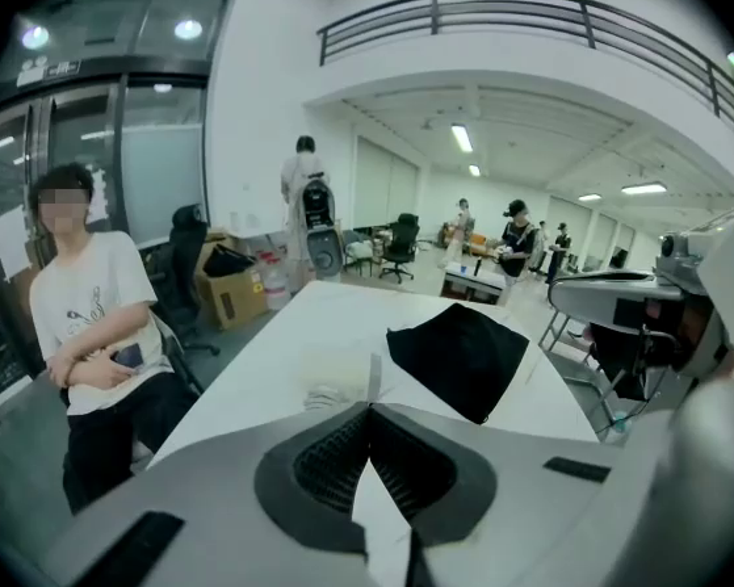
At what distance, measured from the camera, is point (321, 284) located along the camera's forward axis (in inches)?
25.92

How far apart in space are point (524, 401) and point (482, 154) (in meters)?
5.447

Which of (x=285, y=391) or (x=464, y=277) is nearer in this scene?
(x=285, y=391)

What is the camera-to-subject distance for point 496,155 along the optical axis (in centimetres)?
354.1

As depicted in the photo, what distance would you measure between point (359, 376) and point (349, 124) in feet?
12.860

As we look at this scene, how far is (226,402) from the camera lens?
249 mm

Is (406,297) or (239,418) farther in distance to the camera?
(406,297)

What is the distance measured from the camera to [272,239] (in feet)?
6.630

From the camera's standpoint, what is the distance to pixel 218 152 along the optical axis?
151.0cm

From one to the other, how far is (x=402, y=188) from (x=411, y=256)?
300.5cm

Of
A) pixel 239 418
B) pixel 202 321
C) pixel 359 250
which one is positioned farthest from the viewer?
pixel 359 250

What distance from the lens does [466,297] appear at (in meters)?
2.073

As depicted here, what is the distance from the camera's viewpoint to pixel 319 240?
1737 mm

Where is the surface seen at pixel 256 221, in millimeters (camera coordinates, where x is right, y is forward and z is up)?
(-1278, 2074, 853)

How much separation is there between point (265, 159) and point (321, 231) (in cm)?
132.3

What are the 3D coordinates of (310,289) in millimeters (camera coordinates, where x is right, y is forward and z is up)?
(-180, 619, 14)

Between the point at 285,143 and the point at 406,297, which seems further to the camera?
the point at 285,143

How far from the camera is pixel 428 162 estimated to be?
17.605 feet

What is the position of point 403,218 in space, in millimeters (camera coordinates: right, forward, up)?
(684, 3561, 1405)

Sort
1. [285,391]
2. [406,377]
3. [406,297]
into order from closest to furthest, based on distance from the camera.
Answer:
1. [285,391]
2. [406,377]
3. [406,297]

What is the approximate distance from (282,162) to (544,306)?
15.792 feet

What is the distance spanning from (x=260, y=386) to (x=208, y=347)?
141.0 centimetres

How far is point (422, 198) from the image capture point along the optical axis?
18.886 ft
